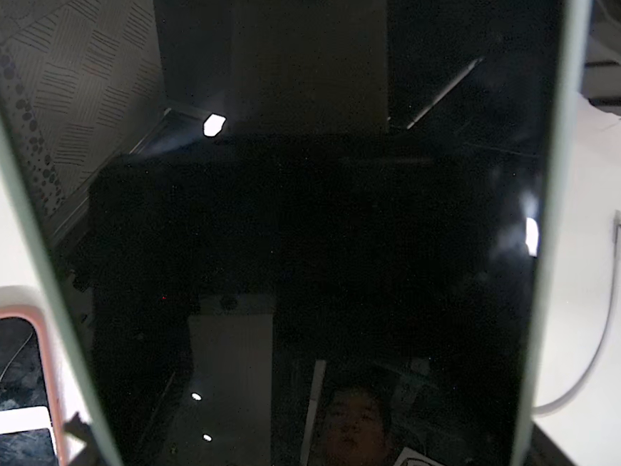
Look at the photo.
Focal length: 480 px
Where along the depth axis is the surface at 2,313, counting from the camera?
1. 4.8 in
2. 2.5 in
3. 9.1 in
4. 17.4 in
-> 3
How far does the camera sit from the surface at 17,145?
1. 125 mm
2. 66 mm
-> 2
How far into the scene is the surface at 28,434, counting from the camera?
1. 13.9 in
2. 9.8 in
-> 2
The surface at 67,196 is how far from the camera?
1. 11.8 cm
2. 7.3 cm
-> 2
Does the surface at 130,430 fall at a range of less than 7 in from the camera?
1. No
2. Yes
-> 2
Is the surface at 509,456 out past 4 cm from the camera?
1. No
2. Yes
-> 2
